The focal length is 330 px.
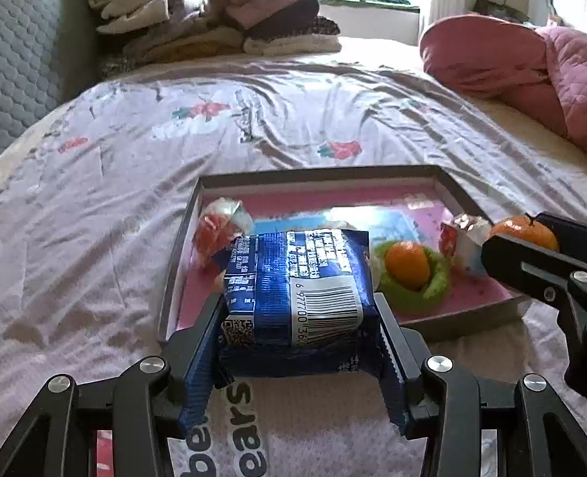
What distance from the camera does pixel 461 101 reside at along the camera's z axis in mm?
620

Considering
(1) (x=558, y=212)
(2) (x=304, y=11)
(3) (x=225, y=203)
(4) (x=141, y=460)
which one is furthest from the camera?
(2) (x=304, y=11)

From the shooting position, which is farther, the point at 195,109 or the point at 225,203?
the point at 195,109

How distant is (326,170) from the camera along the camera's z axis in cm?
38.6

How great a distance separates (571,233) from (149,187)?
427 mm

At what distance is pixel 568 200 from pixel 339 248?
454mm

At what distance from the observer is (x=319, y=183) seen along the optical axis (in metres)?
0.392

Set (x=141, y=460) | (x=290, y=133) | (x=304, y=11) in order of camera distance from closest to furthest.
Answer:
(x=141, y=460) → (x=290, y=133) → (x=304, y=11)

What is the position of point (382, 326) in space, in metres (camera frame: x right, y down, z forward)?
(0.027, 0.028, 0.098)

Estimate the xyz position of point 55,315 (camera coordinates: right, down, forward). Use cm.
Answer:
(-21.9, 7.5, 24.1)

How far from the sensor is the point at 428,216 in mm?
351

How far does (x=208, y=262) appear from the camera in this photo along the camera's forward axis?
27.4cm

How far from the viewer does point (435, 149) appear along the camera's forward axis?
0.491m

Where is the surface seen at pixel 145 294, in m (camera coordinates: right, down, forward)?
(-0.132, 0.052, 0.273)

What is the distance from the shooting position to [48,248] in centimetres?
30.5

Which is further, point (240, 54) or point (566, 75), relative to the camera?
point (240, 54)

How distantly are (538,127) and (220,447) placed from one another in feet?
2.895

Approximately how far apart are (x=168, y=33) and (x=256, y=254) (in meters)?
1.283

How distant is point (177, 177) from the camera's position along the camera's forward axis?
413 mm

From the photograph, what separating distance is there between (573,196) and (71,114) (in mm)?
1037

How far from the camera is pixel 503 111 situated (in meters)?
0.675

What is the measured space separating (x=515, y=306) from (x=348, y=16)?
291.2cm

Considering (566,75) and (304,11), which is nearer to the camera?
(566,75)
